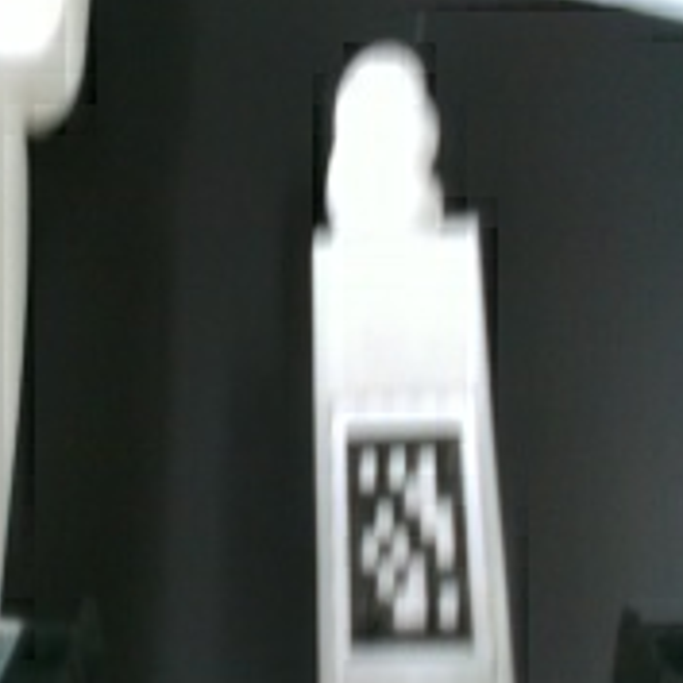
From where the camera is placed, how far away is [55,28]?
0.131 m

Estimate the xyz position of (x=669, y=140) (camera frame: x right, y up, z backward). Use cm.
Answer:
(7.9, 2.7, -15.1)

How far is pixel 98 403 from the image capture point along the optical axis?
13.6cm

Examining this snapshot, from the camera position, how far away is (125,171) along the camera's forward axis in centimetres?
14.8

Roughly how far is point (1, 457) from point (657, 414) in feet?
0.467

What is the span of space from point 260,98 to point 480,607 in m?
0.090

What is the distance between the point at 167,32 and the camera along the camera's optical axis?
0.511 ft

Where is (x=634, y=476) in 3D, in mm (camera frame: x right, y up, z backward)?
(63, -16, -134)

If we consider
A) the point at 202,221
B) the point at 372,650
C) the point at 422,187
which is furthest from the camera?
the point at 202,221

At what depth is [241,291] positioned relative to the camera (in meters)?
0.142

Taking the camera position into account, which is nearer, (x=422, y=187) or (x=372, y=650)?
(x=372, y=650)

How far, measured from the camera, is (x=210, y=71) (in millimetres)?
154

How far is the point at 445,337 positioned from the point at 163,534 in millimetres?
65

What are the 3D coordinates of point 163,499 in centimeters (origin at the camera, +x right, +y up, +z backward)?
(-3.9, -1.9, -13.1)

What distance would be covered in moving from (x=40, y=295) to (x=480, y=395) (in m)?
0.102

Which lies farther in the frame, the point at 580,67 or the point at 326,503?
the point at 580,67

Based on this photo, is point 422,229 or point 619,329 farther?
point 619,329

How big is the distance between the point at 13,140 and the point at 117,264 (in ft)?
0.087

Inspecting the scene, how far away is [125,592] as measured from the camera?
0.127 metres

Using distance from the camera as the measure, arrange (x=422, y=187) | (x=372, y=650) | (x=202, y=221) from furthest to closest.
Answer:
(x=202, y=221) > (x=422, y=187) > (x=372, y=650)

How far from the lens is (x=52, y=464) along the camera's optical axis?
0.133 metres

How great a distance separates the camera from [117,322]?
0.140 metres
